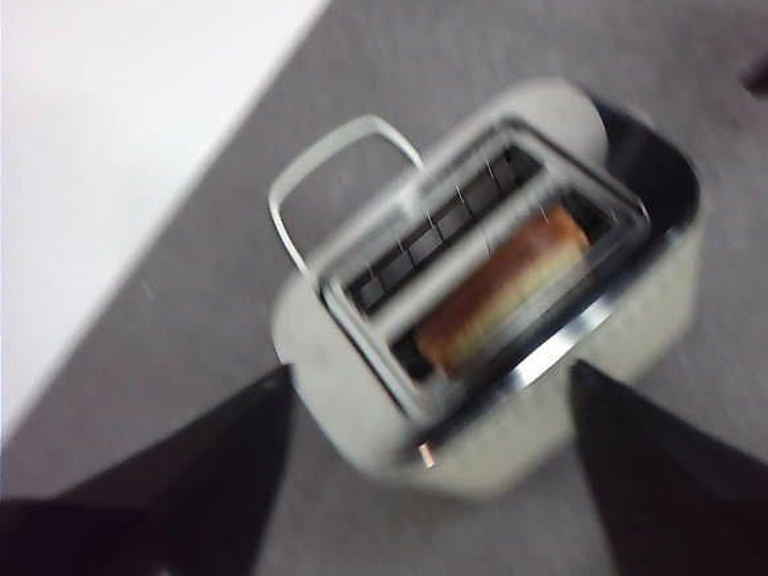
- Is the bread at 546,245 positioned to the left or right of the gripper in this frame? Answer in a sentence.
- To center on the bread at 546,245, the arm must translate right.
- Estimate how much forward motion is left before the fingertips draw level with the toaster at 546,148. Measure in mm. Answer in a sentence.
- Projected onto the approach axis, the distance from the fingertips to the toaster at 546,148 comes to 251 mm.
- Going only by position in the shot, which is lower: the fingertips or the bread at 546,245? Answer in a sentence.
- The fingertips are lower in the shot.
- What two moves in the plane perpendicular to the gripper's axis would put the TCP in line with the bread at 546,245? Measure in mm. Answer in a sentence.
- The in-plane displacement from the gripper axis to the bread at 546,245 amounts to 61 mm right and 36 mm down.
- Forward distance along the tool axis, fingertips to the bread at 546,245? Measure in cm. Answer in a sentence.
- Measured along the approach axis, the fingertips are short of the bread at 546,245 by 20.3 cm.
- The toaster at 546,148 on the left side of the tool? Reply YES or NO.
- NO
